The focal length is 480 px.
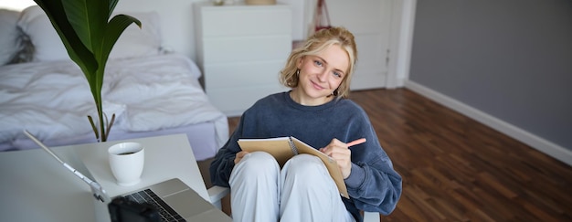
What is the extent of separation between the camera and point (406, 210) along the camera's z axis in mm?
2328

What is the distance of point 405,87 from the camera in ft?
14.6

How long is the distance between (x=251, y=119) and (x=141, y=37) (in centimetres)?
202

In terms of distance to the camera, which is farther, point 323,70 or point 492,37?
point 492,37

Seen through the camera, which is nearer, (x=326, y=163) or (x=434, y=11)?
(x=326, y=163)

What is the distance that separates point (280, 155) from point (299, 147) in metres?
0.09

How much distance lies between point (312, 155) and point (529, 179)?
193cm

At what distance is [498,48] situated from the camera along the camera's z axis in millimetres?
3312

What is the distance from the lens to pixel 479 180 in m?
2.64

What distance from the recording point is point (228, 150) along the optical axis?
151cm

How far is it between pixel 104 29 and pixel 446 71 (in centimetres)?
307

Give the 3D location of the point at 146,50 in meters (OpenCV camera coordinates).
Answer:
(-0.95, -0.41, 3.25)

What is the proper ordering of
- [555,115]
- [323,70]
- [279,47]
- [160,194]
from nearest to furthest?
[160,194] → [323,70] → [555,115] → [279,47]

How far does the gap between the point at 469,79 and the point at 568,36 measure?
890 mm

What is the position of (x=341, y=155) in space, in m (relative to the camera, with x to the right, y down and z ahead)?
(0.14, 0.12, 1.25)

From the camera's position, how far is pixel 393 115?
3.69 meters

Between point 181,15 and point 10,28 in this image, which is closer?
point 10,28

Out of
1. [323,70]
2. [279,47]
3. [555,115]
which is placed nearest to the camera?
[323,70]

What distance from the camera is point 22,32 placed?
311 centimetres

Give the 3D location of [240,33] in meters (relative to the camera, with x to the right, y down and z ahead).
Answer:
(-0.32, -0.56, 3.42)

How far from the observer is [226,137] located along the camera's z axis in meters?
2.35

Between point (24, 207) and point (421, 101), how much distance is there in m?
3.40

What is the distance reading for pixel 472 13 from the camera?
350 centimetres
